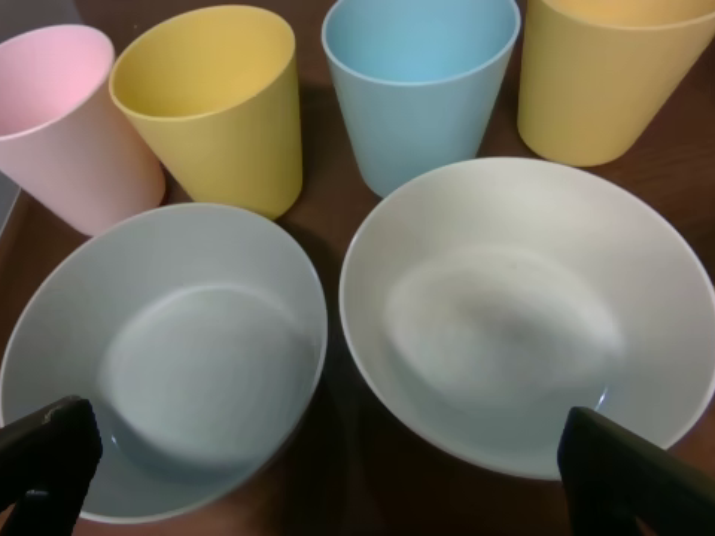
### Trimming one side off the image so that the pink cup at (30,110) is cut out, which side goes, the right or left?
left

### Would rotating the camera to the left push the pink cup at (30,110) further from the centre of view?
no

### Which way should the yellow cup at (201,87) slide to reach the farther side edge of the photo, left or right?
right

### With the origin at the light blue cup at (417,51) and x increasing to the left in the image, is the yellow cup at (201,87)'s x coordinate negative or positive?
positive

